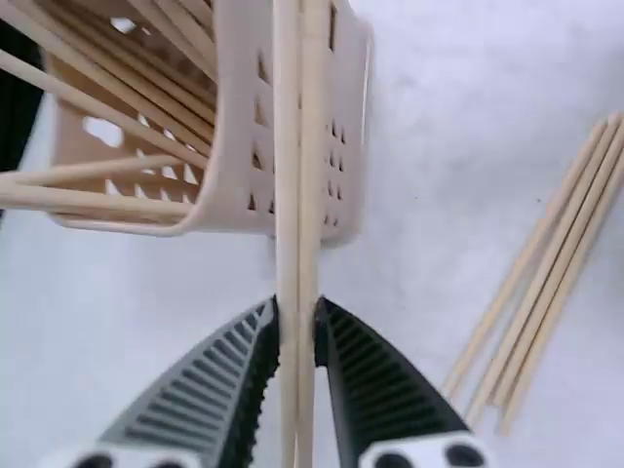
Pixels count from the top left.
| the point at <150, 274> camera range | 32.4 cm |
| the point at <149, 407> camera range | 9.1 cm |
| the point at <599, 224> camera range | 22.3 cm |
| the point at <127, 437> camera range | 8.3 cm |
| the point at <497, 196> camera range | 24.0 cm |
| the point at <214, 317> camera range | 30.4 cm |
